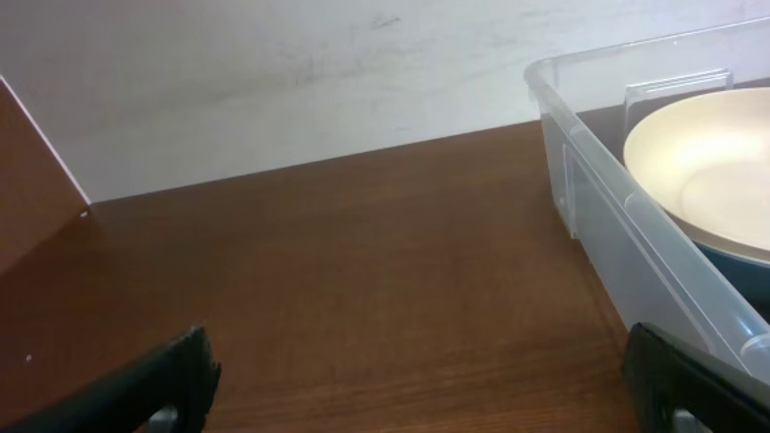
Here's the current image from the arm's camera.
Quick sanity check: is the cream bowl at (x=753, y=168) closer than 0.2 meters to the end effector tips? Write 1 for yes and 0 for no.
0
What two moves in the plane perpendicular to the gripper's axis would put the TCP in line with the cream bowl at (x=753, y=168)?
right 0.275 meters, then down 0.063 meters
